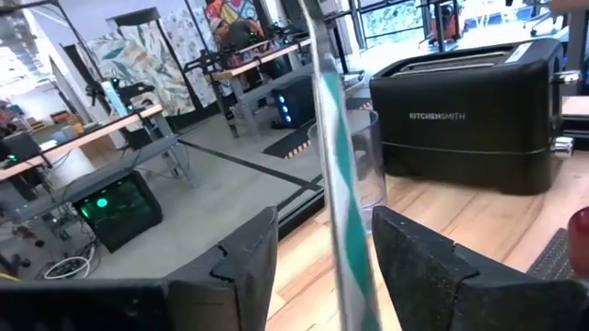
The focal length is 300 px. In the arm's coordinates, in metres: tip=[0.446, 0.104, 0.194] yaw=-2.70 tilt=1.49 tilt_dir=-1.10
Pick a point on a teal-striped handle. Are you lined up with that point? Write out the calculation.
Teal-striped handle: at (340, 192)
Where the gripper would land if lowered vertically: (325, 220)
Error right in the image ≈ 0.008 m
Error up in the image ≈ 0.003 m
Image right, in the arm's axes = (cos(yaw), sin(yaw)) = (cos(-2.70), sin(-2.70)) = (-0.904, -0.427)
Image up, in the arm's axes = (-sin(yaw), cos(yaw)) = (0.427, -0.904)
Move = error right * image right + error up * image up = 0.008 * (-0.904, -0.427) + 0.003 * (0.427, -0.904) = (-0.006, -0.006) m
New position = tip + move = (0.446, 0.104) + (-0.006, -0.006) = (0.440, 0.098) m
Distance to move = sqrt((-0.006)^2 + (-0.006)^2) = 0.008 m
Lined up (within 0.02 m)? 0.008 < 0.02, so yes
